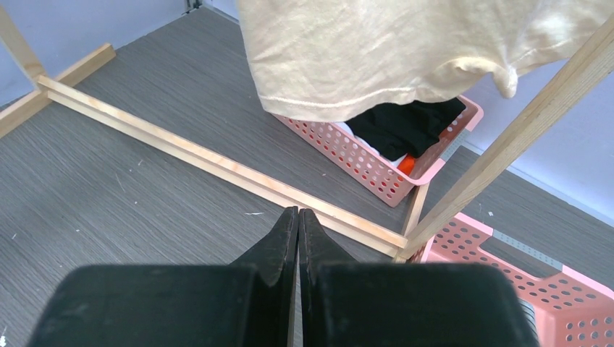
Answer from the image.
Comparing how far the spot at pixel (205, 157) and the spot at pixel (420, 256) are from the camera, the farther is the spot at pixel (205, 157).
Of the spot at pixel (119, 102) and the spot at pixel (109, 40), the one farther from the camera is the spot at pixel (109, 40).
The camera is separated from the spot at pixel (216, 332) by 31 millimeters.
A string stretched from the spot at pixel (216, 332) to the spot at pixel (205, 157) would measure 414 millimeters.
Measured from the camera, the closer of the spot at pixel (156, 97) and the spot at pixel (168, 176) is the spot at pixel (168, 176).
